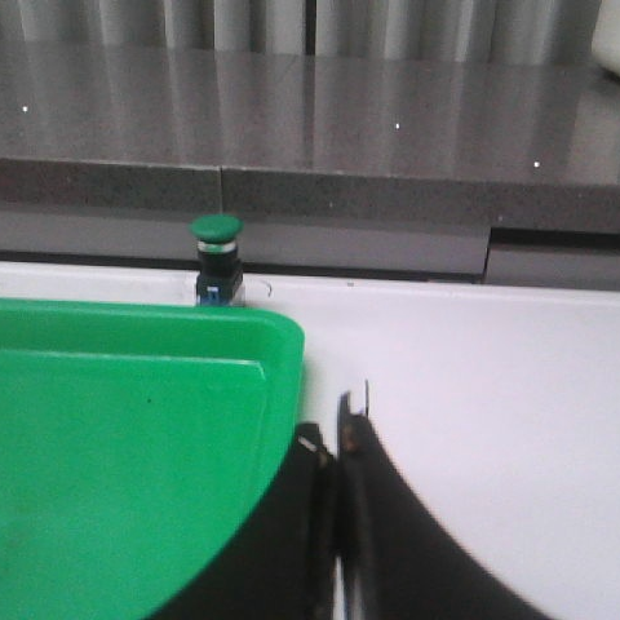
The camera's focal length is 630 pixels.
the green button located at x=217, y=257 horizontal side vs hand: Left.
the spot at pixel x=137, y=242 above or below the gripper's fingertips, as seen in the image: Above.
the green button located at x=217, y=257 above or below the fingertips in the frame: Above.
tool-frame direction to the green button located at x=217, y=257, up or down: Down.
